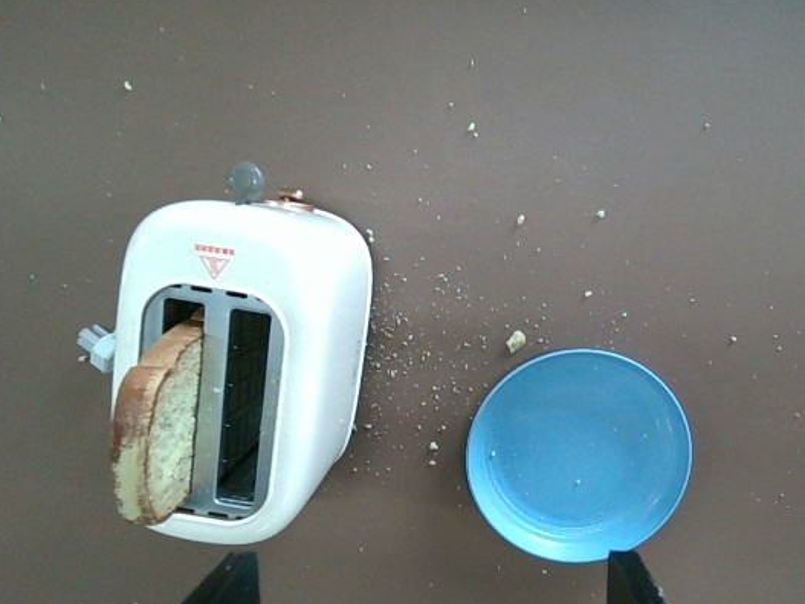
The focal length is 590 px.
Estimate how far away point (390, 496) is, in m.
0.550
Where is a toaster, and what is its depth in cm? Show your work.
Pixel: (275, 272)
Edges: (195, 538), (243, 198)
Apparent size = √((243 − 195)² + (538 − 198)²) = 343 px
True size ≈ 22.0 cm
Depth = focal length × true size ÷ apparent size = 590 × 22.0 ÷ 343 = 37.8 cm
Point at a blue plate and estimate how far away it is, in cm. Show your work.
Pixel: (581, 439)
Edges: (468, 455), (691, 455)
Apparent size = 691 − 468 = 223 px
True size ≈ 19.5 cm
Depth = focal length × true size ÷ apparent size = 590 × 19.5 ÷ 223 = 51.6 cm
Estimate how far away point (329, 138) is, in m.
0.492
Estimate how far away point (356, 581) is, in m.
0.567
